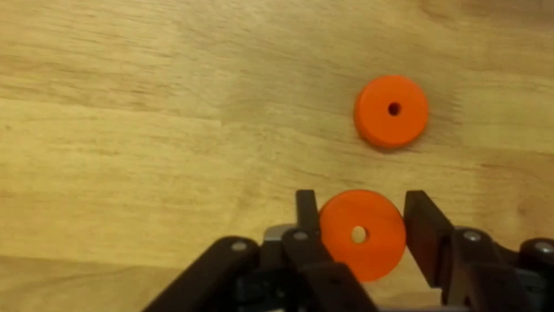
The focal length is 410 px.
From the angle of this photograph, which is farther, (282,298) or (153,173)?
(153,173)

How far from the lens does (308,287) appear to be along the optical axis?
3.72 inches

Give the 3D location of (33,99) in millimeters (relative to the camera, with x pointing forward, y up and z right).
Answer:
(205, 28, -119)

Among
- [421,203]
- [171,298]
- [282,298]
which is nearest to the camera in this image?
[171,298]

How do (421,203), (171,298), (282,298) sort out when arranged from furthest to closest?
(421,203) → (282,298) → (171,298)

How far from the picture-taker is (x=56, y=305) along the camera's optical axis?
198 millimetres

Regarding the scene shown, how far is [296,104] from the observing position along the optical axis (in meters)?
0.212

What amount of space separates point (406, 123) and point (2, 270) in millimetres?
208

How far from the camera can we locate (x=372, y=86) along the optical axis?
0.670ft

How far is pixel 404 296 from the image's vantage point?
0.677 ft

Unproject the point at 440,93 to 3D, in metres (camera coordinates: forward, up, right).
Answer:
(0.216, 0.033, 0.086)

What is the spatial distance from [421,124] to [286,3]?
93mm

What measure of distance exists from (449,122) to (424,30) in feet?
0.165

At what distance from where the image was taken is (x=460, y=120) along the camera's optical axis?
21.5cm

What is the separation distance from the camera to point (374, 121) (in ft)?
0.665

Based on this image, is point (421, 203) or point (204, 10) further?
point (204, 10)

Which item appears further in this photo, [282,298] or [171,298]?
[282,298]

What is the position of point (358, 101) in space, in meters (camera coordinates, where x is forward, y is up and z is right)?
(0.205, 0.027, 0.041)

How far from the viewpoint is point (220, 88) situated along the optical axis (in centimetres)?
21.0

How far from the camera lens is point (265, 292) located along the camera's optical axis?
0.117m

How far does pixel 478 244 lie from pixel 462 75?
0.125m

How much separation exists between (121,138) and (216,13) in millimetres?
79

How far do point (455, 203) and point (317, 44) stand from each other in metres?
0.109
